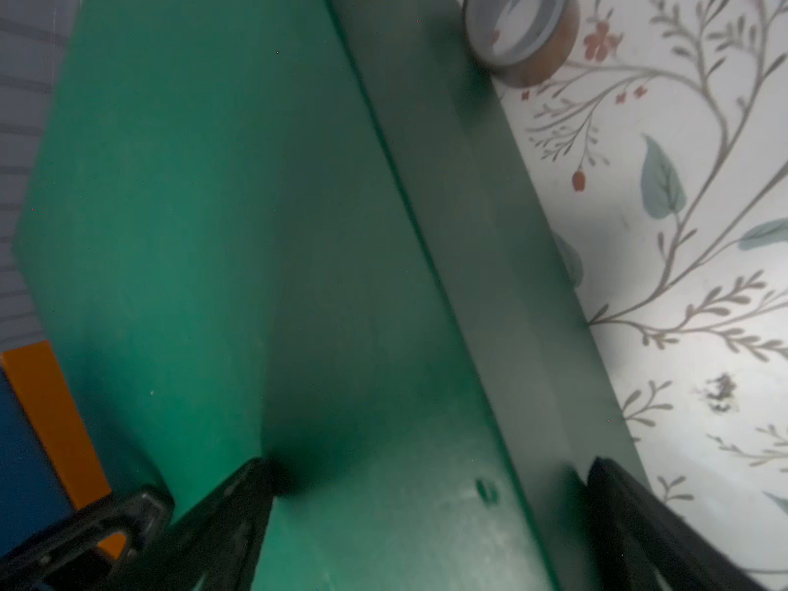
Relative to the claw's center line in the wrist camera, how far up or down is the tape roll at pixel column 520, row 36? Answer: 11.7 centimetres up
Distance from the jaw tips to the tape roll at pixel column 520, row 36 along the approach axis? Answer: 11.8 centimetres
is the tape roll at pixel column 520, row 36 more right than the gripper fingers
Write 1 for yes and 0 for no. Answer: 1
